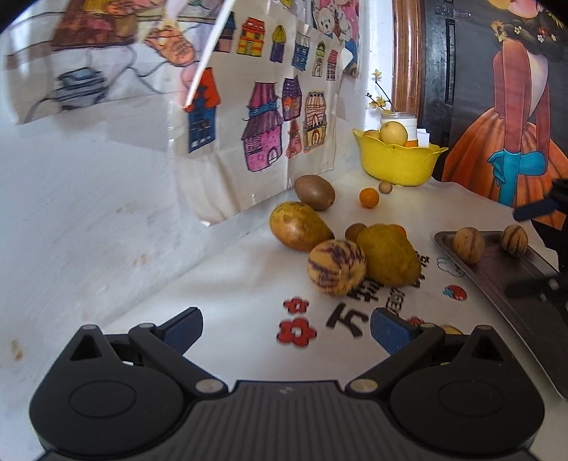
Please say which way the yellow bowl at x=395, y=164 must be moved horizontally for it to be centred in this photo.
left

Is the striped yellow-and-purple melon at x=336, y=263 narrow enough to be grasped by fingers that can open only to 40 mm? Yes or no?
No.

From the viewpoint of the camera, is the striped yellow-and-purple melon at x=336, y=263 to the right or left of the small brown fruit at x=468, y=245?
left

Toward the striped yellow-and-purple melon at x=336, y=263, does the yellow bowl at x=395, y=164 need to move up or down in the image?
down

With respect to the picture, does the small brown fruit at x=468, y=245 head down or up to reach the yellow bowl at x=395, y=164?
up

Which way does the yellow bowl at x=395, y=164 need to move relative to the camera to reach the striped yellow-and-purple melon at x=336, y=263, farther or closer?
closer

